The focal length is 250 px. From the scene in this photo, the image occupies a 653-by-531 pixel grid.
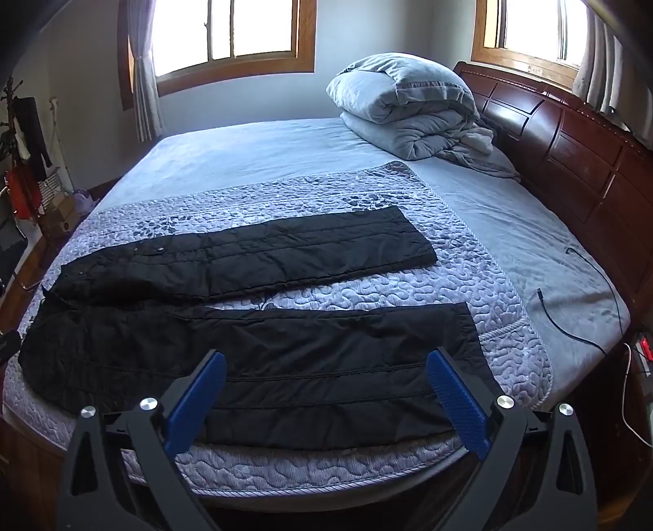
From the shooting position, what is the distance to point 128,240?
50.3 cm

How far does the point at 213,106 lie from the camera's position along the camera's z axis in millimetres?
1479

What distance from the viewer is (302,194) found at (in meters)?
0.664

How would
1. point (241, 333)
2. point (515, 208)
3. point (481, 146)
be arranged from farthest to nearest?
point (481, 146) → point (515, 208) → point (241, 333)

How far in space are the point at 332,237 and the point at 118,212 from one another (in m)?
0.741

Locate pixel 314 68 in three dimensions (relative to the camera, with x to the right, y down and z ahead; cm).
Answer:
(-10.2, -160.0, 142.0)

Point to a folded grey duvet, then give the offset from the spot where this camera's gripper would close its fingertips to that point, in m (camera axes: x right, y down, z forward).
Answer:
(408,106), offset (0.330, -0.742, 0.689)

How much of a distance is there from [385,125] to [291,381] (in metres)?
1.005

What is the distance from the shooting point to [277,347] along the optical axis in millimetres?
337

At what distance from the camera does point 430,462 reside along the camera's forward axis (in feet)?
0.745

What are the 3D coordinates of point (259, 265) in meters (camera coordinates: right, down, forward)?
(-0.125, -0.025, 0.452)

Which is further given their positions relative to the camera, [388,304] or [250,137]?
[250,137]

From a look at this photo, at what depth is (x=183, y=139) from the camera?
1.102 m

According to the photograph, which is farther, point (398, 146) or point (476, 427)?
point (398, 146)

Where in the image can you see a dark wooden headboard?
[571,150]

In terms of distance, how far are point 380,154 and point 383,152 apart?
2.7 cm

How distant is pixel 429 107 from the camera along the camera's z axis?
821mm

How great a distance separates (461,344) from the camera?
0.340 meters

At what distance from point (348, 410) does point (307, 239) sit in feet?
1.120
